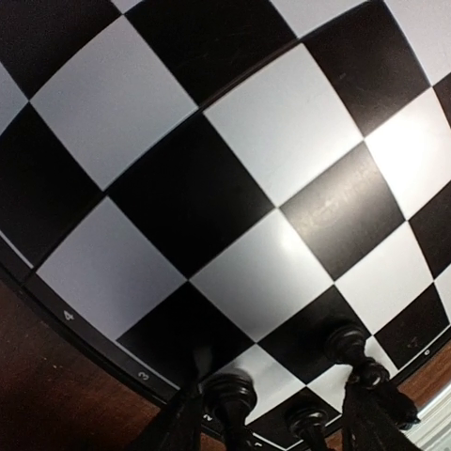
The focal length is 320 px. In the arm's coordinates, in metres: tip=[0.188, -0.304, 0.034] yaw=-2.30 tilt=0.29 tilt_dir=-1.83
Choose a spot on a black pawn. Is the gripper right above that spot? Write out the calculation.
Black pawn: pixel (230, 398)
Where the gripper would land: (265, 377)
Error right in the picture ≈ -0.013 m
Error up in the picture ≈ -0.001 m
Picture right, in the arm's axes = (cos(yaw), sin(yaw)) = (cos(-2.30), sin(-2.30)) = (-0.666, -0.746)
Picture up, in the arm's axes = (-sin(yaw), cos(yaw)) = (0.746, -0.666)
Move = error right × picture right + error up × picture up = -0.013 × (-0.666, -0.746) + (-0.001) × (0.746, -0.666) = (0.008, 0.010) m
Goal = tip + move = (0.188, -0.304) + (0.008, 0.010) = (0.196, -0.294) m
Distance to move = √(0.008² + 0.010²) = 0.013 m
Lined up (within 0.02 m)? 0.013 < 0.02, so yes
